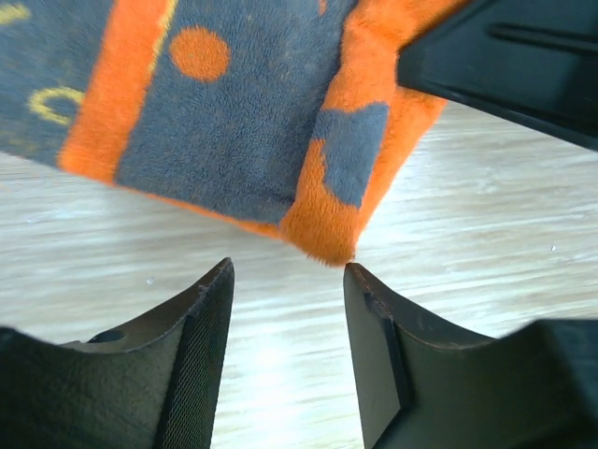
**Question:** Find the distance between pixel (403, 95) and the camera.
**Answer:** about 146 mm

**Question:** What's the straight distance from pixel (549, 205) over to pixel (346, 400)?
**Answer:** about 162 mm

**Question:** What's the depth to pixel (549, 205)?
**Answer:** about 199 mm

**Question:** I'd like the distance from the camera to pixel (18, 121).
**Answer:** about 138 mm

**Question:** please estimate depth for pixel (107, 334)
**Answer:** about 78 mm

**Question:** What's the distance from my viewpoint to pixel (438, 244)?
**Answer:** about 194 mm

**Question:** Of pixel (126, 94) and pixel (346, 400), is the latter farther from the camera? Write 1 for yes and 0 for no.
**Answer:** 1

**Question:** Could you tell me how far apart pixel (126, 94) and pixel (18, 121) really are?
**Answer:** about 41 mm

